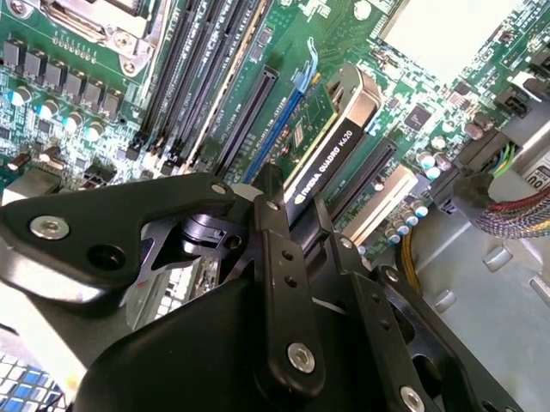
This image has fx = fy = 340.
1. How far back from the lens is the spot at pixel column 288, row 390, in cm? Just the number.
5.8
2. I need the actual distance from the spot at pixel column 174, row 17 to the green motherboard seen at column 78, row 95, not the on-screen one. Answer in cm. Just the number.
6.8
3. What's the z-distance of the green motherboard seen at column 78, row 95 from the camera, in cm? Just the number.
18.4
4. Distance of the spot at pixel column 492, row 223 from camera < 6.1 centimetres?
No
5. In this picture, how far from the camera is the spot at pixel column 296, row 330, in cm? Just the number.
6.9
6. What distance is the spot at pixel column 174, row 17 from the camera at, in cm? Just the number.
16.7
